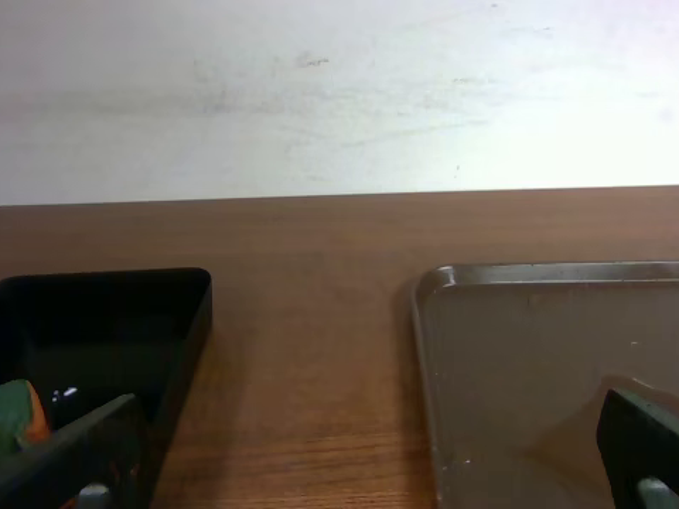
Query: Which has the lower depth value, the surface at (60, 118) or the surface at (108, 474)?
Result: The surface at (108, 474).
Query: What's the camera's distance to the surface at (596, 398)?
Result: 30.1 cm.
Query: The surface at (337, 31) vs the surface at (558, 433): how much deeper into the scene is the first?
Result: 24.0 cm.
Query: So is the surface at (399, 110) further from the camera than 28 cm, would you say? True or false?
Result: True.
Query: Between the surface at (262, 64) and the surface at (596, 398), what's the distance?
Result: 48.1 cm.
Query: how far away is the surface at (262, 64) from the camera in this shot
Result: 54.2 cm.
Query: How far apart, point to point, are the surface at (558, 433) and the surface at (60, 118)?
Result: 63.0 cm.
